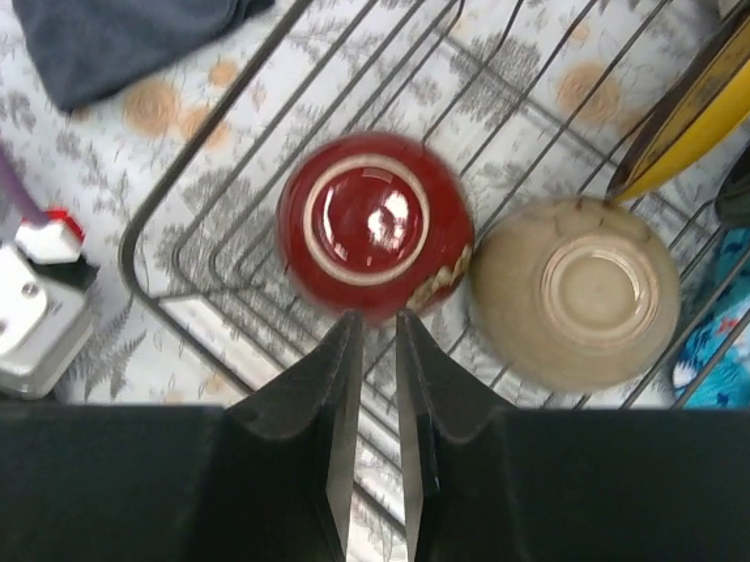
[request] Please report the distance between the fingertips and the tan bowl seen at <575, 281>.
[reply] About 13cm from the tan bowl seen at <575, 281>.
